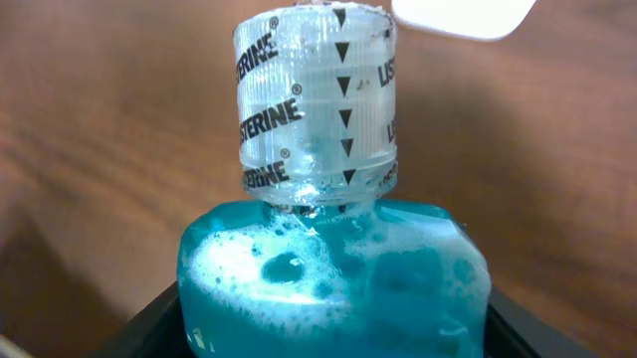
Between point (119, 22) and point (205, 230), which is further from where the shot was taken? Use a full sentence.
Between point (205, 230) and point (119, 22), the greater distance from the camera belongs to point (119, 22).

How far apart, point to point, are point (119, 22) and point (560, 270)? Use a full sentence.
From point (119, 22) to point (560, 270) it is 33.2 centimeters.

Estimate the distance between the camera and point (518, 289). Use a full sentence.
The image puts point (518, 289) at a depth of 17.8 centimeters.

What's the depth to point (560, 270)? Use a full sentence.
Looking through the camera, point (560, 270) is about 18.0 centimeters away.

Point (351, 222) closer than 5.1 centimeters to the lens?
No

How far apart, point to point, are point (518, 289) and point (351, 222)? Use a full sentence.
Measured point to point, point (518, 289) and point (351, 222) are 16.2 centimeters apart.

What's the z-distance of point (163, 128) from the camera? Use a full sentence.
Point (163, 128) sits 21.0 centimeters from the camera.

